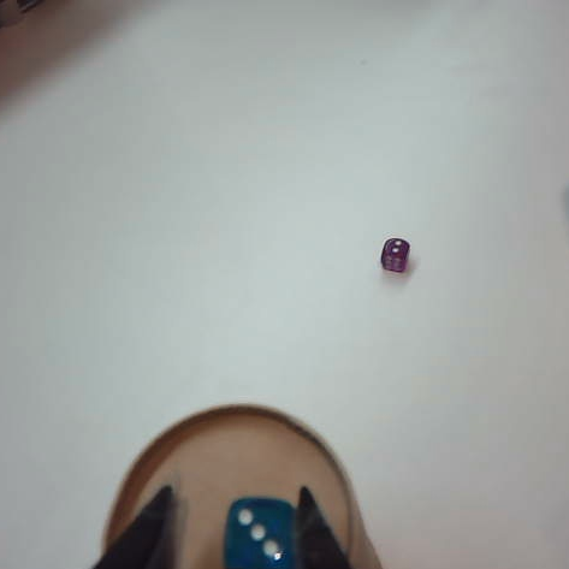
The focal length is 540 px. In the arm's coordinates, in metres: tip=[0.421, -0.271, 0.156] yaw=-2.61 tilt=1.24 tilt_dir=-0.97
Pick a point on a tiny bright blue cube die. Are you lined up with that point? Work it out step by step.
Tiny bright blue cube die: at (260, 538)
Spot straight below the gripper: (250, 533)
Error right in the picture ≈ 0.002 m
Error up in the picture ≈ 0.000 m
Picture right, in the arm's axes = (cos(yaw), sin(yaw)) = (cos(-2.61), sin(-2.61)) = (-0.862, -0.507)
Picture up, in the arm's axes = (-sin(yaw), cos(yaw)) = (0.507, -0.862)
Move = error right * picture right + error up * picture up = 0.002 * (-0.862, -0.507) + 0.000 * (0.507, -0.862) = (-0.002, -0.001) m
New position = tip + move = (0.421, -0.271) + (-0.002, -0.001) = (0.419, -0.272) m
Length of the move = sqrt((-0.002)^2 + (-0.001)^2) = 0.002 m
Lined up (within 0.02 m)? 0.002 < 0.02, so yes
